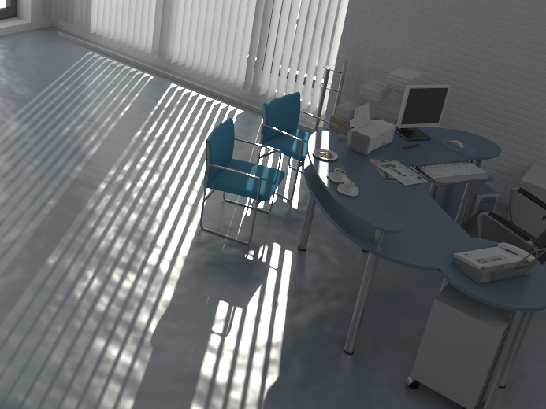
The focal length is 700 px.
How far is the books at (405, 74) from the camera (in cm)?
598.1
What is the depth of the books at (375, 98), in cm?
621.7
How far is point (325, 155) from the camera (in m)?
4.385
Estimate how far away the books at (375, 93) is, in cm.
619.3
